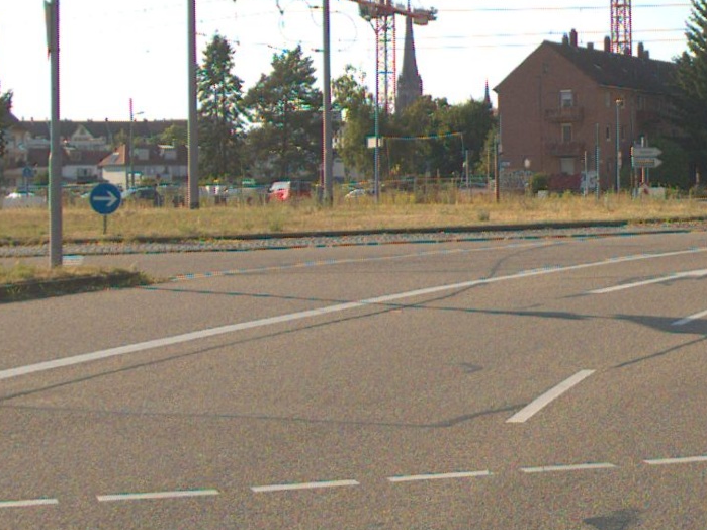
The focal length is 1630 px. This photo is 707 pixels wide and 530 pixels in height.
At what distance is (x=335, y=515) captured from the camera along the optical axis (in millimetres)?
7503

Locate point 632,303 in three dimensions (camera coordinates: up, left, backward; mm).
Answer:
(-433, -3134, -18282)

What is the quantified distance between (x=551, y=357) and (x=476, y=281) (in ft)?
27.3

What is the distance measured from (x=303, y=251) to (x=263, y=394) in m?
17.4

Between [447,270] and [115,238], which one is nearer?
[447,270]

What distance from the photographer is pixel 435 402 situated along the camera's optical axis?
36.2ft

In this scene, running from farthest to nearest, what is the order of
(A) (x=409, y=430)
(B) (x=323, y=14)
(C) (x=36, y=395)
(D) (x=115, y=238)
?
(B) (x=323, y=14), (D) (x=115, y=238), (C) (x=36, y=395), (A) (x=409, y=430)

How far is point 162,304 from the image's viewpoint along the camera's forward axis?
18.9 meters

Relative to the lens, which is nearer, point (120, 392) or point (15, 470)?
point (15, 470)

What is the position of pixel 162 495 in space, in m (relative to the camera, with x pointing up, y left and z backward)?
(-1.03, 0.89, -8.03)

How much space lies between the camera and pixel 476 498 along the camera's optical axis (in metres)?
7.66

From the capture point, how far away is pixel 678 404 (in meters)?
10.6

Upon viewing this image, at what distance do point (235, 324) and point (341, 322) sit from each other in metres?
1.09

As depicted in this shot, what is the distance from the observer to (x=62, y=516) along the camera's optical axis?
755 cm

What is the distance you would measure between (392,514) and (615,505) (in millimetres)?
1043

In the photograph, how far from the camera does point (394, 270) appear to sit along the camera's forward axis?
78.0ft

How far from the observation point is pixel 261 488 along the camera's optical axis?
8.15m

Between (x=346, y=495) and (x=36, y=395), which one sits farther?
(x=36, y=395)

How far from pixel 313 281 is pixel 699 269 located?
5542 millimetres

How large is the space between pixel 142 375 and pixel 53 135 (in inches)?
390

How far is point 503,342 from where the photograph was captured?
48.0ft

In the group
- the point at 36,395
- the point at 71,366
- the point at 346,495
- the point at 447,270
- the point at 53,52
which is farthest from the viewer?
the point at 447,270

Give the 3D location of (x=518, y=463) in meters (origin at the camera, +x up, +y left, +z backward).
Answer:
(-0.99, -0.86, -8.58)
